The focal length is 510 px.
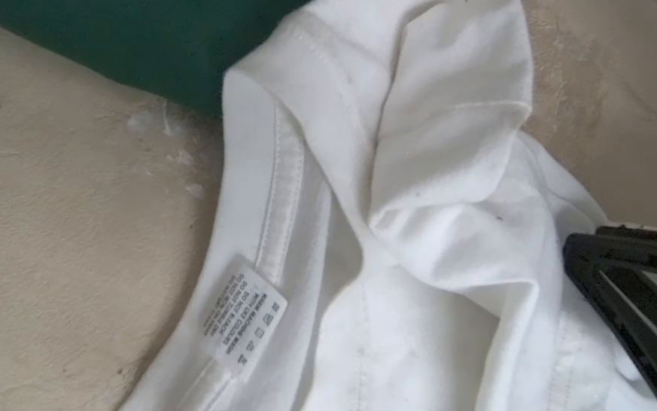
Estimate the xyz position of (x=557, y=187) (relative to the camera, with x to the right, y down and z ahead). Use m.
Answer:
(0.098, -0.009, 0.239)

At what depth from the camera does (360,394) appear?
21.0 centimetres

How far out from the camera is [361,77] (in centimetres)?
17.8

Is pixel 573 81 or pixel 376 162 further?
pixel 573 81

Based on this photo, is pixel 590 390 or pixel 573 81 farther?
pixel 573 81

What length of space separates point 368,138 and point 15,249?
12.9 centimetres

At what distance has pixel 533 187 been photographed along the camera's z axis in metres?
0.20

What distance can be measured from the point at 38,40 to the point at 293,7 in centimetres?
9.0

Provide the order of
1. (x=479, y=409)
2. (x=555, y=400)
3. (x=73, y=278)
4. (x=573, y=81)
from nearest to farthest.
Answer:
1. (x=73, y=278)
2. (x=479, y=409)
3. (x=555, y=400)
4. (x=573, y=81)

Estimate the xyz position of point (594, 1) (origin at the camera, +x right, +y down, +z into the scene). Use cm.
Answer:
(13.8, -10.2, 28.2)

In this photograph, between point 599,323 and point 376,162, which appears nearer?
point 376,162

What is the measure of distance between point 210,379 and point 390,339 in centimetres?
8.1

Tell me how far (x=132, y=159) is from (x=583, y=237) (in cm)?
17.9

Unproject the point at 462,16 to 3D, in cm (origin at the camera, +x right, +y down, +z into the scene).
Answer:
(4.6, -6.3, 18.2)

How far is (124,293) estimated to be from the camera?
0.18 metres

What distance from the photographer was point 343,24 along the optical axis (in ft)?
0.56

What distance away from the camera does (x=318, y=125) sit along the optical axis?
0.554 ft

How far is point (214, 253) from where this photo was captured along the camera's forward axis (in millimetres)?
180

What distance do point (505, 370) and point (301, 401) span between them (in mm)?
75

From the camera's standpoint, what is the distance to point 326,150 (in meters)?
0.17

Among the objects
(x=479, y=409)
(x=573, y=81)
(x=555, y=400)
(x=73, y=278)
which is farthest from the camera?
(x=573, y=81)

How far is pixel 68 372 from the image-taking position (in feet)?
0.55

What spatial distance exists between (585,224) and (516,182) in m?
0.07
